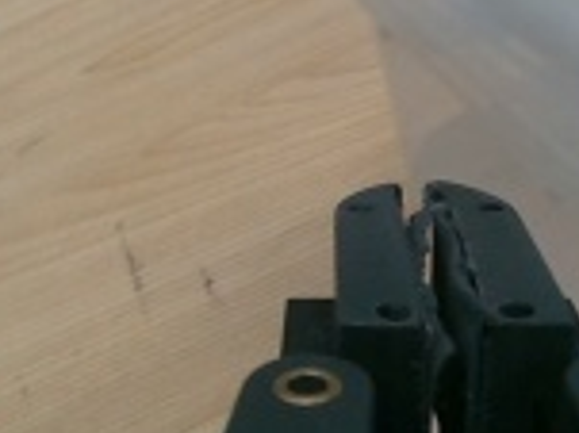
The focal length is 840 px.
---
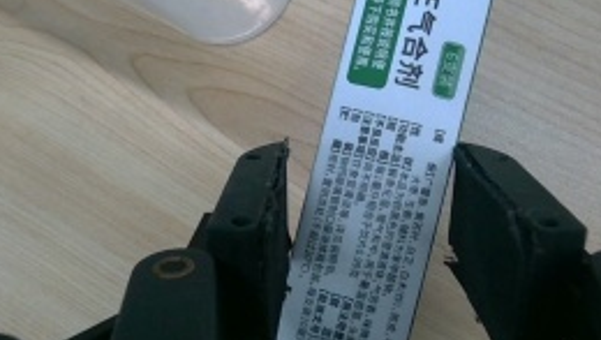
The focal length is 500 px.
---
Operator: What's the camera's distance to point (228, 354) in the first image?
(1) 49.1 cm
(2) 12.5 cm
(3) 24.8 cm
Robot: 3
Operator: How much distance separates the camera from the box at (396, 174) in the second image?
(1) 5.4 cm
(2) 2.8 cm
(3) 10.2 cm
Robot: 3
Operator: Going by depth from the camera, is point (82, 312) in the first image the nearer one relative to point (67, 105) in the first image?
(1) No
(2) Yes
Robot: 2
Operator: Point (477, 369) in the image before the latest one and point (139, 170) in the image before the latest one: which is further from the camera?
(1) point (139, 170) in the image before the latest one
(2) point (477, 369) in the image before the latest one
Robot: 1
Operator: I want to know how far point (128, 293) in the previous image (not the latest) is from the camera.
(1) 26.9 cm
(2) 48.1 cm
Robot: 1
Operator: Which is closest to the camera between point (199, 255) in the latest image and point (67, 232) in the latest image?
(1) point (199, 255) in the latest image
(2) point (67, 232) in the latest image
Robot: 1
